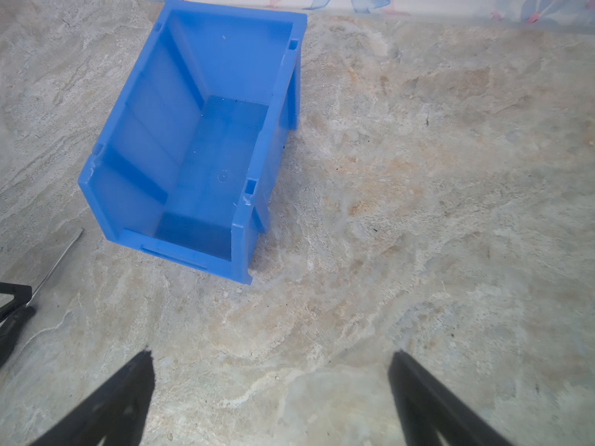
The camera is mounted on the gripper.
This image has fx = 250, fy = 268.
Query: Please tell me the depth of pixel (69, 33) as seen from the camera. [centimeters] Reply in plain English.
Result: Relative to the camera, pixel (69, 33) sits at a depth of 40.3 centimeters.
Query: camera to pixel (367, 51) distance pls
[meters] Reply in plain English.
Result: From the lens, pixel (367, 51) is about 0.366 meters away.
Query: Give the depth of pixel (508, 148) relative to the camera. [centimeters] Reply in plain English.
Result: The distance between the lens and pixel (508, 148) is 31.8 centimeters.
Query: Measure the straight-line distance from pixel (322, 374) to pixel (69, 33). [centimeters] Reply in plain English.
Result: The estimated distance from pixel (69, 33) to pixel (322, 374) is 63.2 centimeters.
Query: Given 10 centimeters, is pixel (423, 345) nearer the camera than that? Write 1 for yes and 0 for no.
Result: 0
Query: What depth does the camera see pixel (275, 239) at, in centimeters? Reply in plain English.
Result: Measured from the camera, pixel (275, 239) is 29.6 centimeters away.
